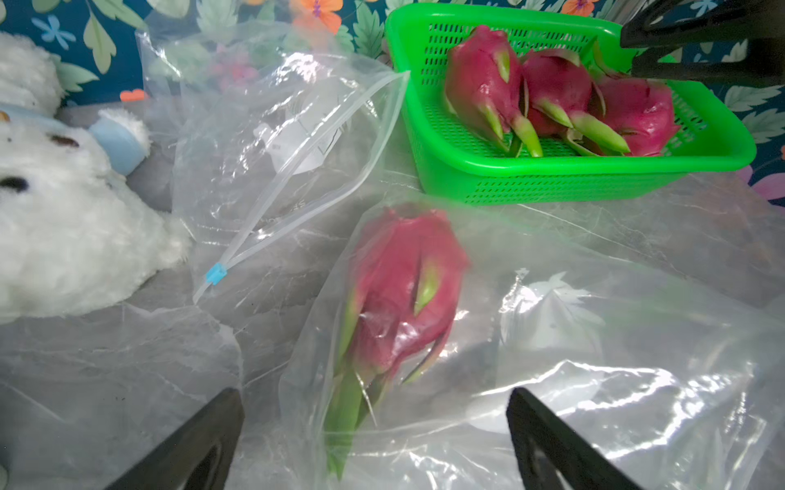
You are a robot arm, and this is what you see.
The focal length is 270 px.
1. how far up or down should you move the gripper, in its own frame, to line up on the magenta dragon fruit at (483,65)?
The gripper's vertical error to the magenta dragon fruit at (483,65), expressed in its own frame, is 12.1 cm up.
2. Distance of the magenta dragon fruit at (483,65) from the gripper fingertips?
35.4 cm in a straight line.
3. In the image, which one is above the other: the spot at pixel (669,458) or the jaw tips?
In the image, the jaw tips are above the spot at pixel (669,458).
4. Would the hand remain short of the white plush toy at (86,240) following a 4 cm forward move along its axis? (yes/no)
Yes.
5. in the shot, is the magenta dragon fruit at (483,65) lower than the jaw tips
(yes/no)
No.
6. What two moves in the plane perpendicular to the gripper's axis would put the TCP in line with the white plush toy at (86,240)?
18.6 cm left and 1.3 cm up, then it's aligned.
